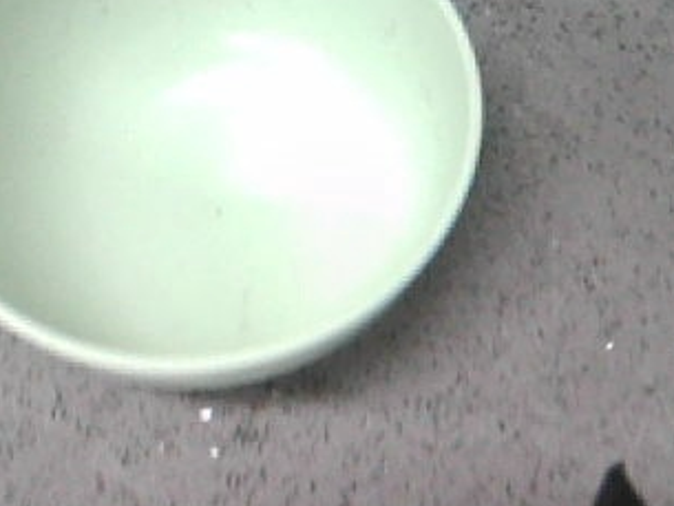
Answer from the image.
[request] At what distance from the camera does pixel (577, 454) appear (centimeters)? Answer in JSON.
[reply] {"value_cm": 27.5}
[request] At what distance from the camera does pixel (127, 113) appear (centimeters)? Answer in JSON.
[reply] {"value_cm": 31.2}
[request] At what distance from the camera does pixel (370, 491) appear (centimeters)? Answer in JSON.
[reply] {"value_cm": 27.0}
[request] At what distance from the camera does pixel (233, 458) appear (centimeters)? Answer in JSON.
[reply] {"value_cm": 27.3}
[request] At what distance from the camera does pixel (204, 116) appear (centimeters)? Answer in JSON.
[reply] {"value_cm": 31.7}
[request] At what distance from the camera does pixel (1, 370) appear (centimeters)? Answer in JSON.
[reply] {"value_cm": 28.4}
